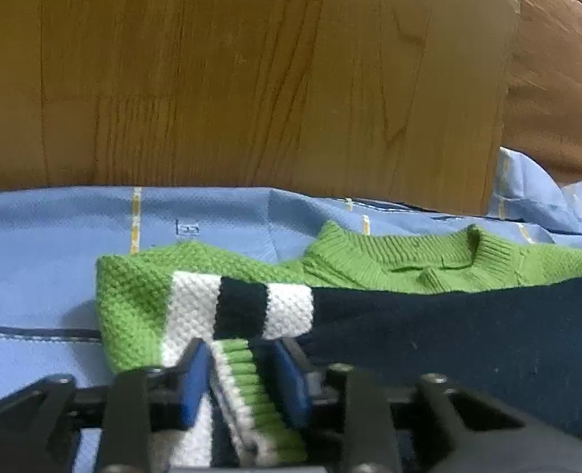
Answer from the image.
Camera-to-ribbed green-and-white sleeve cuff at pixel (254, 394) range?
131 mm

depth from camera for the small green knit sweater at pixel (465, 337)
183 mm

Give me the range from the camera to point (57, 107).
232 mm

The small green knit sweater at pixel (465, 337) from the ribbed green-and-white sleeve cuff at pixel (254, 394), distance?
106 mm

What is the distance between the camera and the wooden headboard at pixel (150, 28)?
228 mm

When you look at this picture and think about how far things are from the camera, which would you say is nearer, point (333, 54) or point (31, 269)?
Point (31, 269)

